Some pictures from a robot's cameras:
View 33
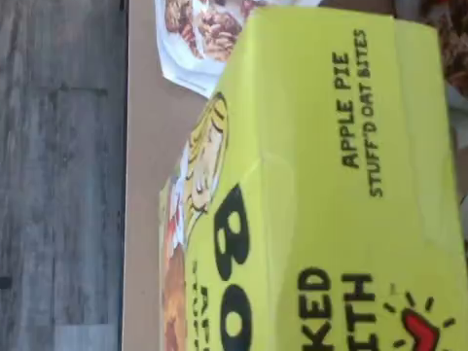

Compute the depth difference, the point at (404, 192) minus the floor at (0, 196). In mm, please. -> about -850 mm
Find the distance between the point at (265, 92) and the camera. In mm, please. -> about 134 mm
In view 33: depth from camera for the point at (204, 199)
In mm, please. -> about 171 mm
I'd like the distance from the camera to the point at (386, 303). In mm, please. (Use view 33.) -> about 121 mm
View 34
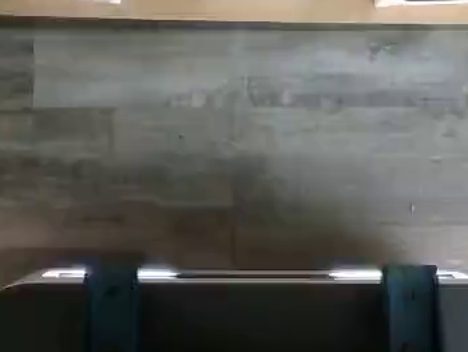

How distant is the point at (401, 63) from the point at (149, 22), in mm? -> about 315 mm
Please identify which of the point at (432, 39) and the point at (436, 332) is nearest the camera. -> the point at (436, 332)
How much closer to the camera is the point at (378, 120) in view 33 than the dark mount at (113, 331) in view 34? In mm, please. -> 497 mm
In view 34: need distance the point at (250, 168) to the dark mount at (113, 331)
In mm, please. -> about 403 mm
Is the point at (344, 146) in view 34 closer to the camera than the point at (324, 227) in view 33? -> no
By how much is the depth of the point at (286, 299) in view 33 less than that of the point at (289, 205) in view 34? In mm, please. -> 876 mm
